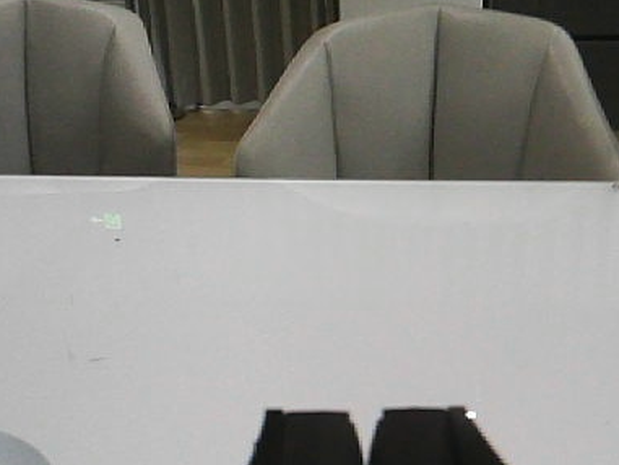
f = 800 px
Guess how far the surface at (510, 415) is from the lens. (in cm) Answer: 49.0 centimetres.
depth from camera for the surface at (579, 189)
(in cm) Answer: 85.4 centimetres.
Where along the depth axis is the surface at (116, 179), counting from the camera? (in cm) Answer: 93.6 centimetres.
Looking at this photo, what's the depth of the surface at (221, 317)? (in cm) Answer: 62.2 centimetres.
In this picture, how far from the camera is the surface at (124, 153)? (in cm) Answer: 115.1 centimetres.
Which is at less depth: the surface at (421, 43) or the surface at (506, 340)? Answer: The surface at (506, 340).
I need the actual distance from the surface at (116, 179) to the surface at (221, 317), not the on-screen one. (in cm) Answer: 37.2 centimetres.
